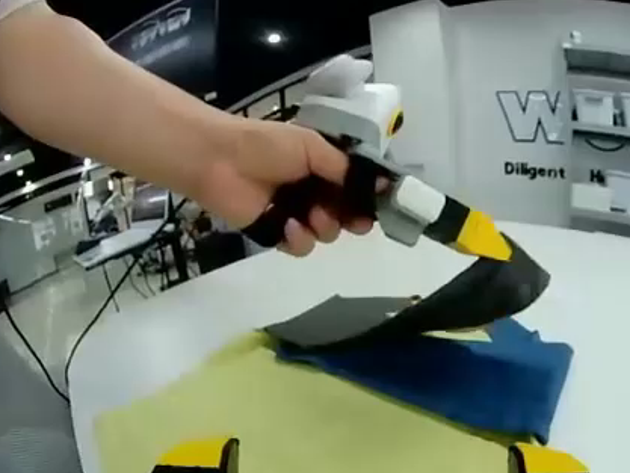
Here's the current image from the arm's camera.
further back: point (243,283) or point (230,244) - Point (230,244).
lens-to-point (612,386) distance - 17.7 centimeters.
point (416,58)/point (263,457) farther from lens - Point (416,58).
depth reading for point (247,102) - 512.7 centimeters.
